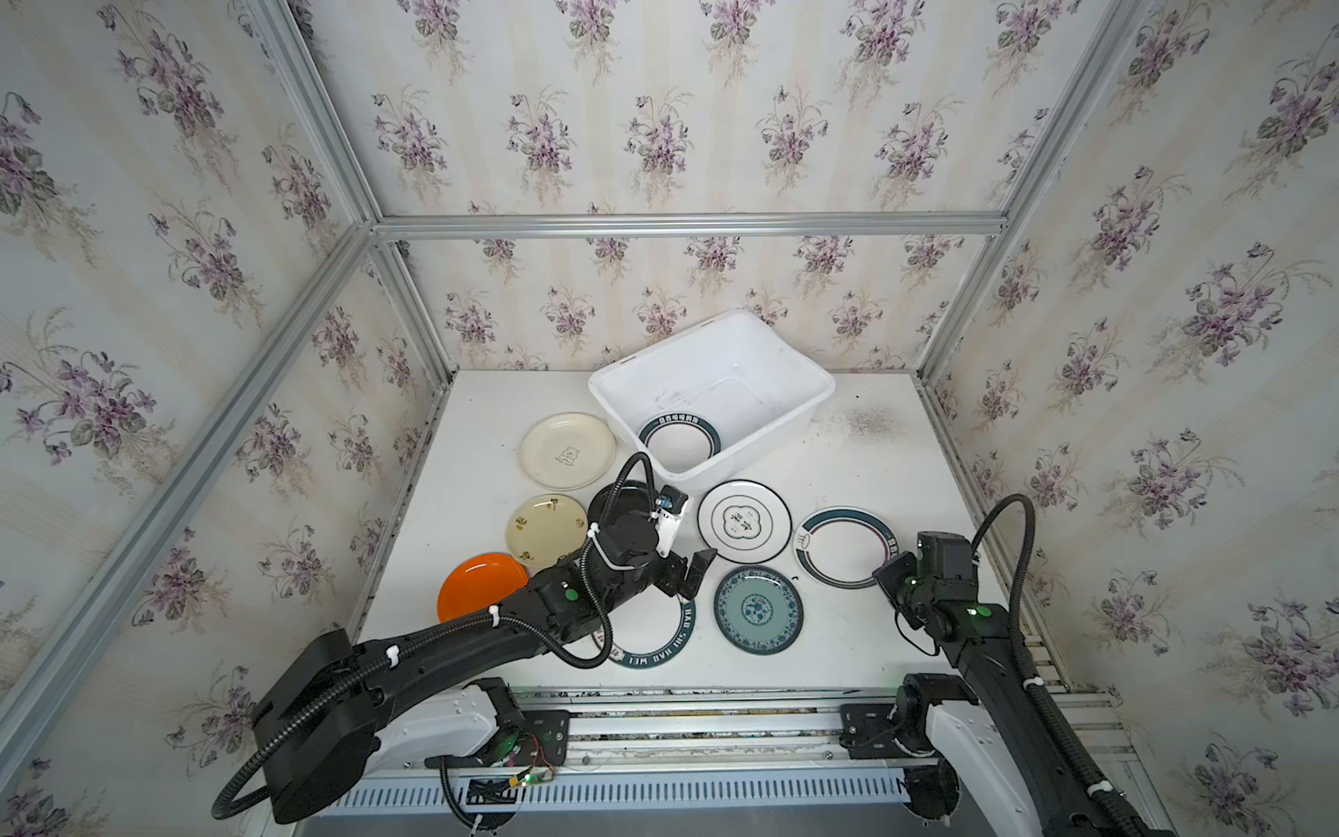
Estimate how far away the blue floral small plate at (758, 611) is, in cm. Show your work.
Edges: (727, 642), (790, 580)
Physical span ≈ 15.3 cm
Span in pixels = √((790 - 727)² + (642 - 580)²) = 88 px
Focal length ≈ 510 px
Distance from the camera = focal length · physical span / span in pixels = 510 · 15.3 / 88 = 88.7 cm
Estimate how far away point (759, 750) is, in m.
0.737
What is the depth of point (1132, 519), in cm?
75.7
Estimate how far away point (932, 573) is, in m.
0.667
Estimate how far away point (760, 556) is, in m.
0.916
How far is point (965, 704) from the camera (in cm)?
64.0
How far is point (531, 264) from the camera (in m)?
1.102
